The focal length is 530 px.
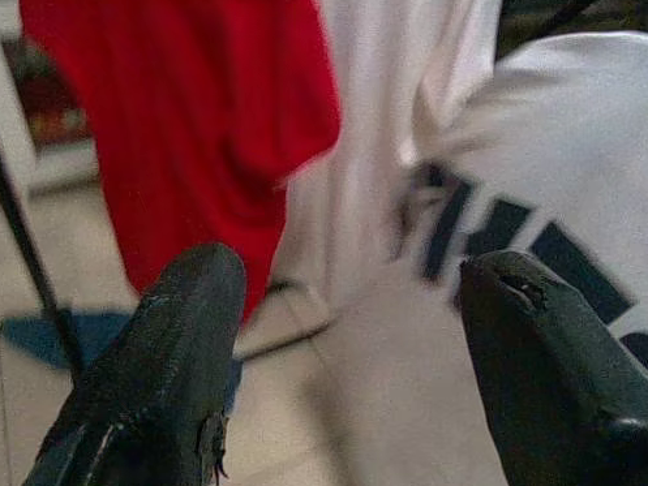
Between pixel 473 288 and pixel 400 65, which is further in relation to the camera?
pixel 400 65

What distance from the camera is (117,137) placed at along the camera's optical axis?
693 mm

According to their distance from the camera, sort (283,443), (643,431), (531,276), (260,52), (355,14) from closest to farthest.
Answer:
(643,431) → (531,276) → (260,52) → (355,14) → (283,443)

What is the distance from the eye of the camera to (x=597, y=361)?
66mm

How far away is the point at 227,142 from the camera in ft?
2.14

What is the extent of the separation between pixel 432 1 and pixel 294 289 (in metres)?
0.65

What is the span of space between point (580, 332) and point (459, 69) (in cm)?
68.5

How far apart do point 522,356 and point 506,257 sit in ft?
0.06

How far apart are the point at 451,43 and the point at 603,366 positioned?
0.71 metres

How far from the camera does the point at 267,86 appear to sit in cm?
58.6

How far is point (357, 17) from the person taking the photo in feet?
2.36

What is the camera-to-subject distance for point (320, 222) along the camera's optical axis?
3.190 ft

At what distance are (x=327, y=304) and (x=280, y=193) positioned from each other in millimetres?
449

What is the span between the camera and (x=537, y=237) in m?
0.36

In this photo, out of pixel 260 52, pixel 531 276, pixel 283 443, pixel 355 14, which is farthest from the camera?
pixel 283 443

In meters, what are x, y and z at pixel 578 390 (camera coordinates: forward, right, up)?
(0.064, 0.030, -0.018)

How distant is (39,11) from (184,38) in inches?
7.30

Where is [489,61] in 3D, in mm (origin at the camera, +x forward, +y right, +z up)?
(689, 216, 236)

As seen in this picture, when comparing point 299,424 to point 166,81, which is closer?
point 166,81

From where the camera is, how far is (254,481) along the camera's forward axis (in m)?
0.85

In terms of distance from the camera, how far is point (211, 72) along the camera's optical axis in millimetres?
601

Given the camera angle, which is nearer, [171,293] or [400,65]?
[171,293]

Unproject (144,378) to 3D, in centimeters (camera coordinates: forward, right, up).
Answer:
(6.2, -2.1, -1.6)
